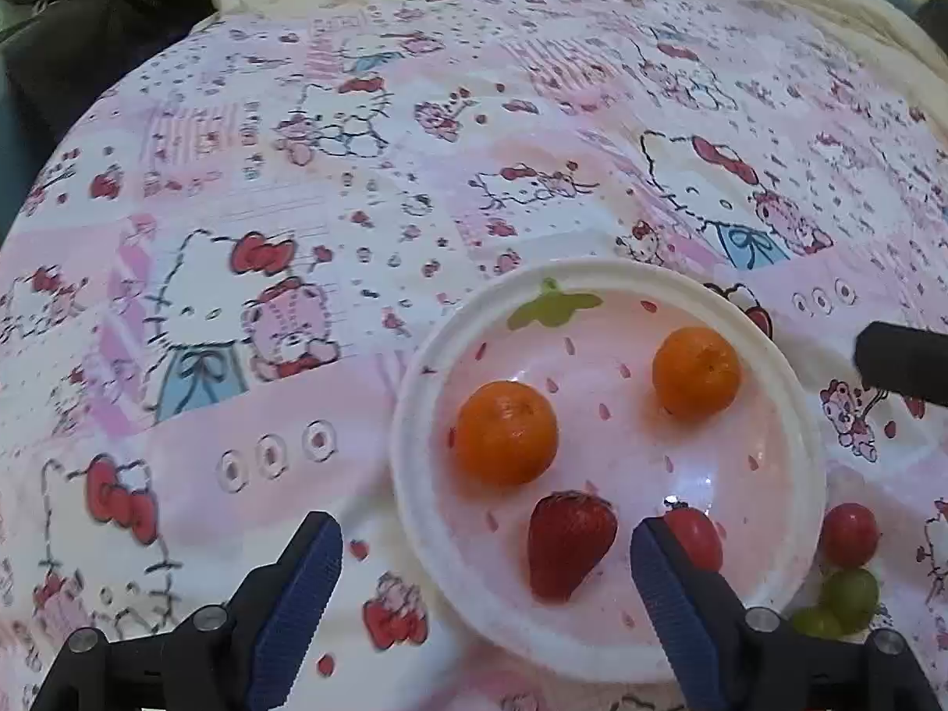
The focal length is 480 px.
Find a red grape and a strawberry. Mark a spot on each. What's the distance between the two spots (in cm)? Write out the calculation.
Red grape: at (852, 535), depth ≈ 16.8 cm
Strawberry: at (569, 524), depth ≈ 17.3 cm
Gap in the image plane ≈ 13.9 cm
Depth gap = 17.3 - 16.8 = 0.5 cm
Total distance = √(gap in the image plane² + depth gap²) = √(13.9² + 0.5²) = 13.9 cm
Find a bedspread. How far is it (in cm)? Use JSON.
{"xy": [218, 282], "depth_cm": 23.6}
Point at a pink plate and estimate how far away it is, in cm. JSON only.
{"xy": [752, 468], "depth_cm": 20.8}
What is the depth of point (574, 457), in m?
0.21
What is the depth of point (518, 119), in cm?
31.9
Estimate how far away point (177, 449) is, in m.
0.19
